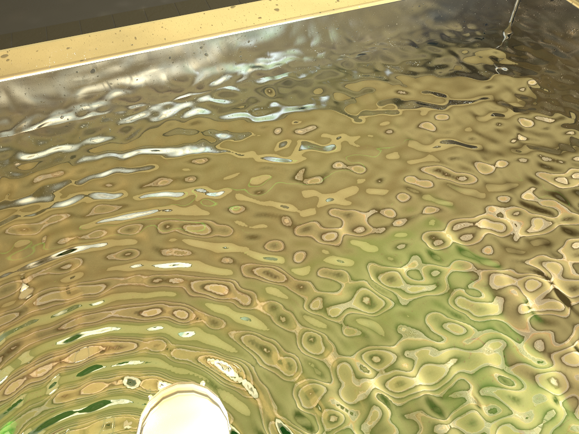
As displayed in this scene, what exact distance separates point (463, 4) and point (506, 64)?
0.16 metres

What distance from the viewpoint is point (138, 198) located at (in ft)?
2.68

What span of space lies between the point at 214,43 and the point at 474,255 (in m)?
0.59

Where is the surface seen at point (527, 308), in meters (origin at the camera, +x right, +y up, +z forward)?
(0.32, -0.13, 0.68)

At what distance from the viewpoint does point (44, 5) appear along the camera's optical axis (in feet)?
8.30

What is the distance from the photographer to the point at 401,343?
25.3 inches

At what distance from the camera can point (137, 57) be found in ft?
2.95

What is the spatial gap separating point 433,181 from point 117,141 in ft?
1.83

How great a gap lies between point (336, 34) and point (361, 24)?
5 centimetres

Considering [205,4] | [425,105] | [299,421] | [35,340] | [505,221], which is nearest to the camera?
[299,421]

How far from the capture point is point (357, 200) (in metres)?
0.80

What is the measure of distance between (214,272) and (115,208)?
211 millimetres

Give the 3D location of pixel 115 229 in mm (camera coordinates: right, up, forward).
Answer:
(-268, -30, 770)

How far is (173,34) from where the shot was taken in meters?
0.92

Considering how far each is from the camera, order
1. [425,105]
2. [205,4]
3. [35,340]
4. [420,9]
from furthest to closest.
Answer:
[205,4], [420,9], [425,105], [35,340]

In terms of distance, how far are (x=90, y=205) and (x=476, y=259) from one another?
0.60m

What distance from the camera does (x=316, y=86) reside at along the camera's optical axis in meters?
1.00

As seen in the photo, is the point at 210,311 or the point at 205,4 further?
the point at 205,4

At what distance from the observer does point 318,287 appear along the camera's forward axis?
2.29ft

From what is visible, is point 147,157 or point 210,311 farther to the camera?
point 147,157

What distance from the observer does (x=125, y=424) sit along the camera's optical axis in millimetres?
584

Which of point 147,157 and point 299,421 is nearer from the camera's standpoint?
point 299,421

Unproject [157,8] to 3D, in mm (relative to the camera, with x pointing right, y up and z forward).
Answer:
(-658, 1003, 2497)
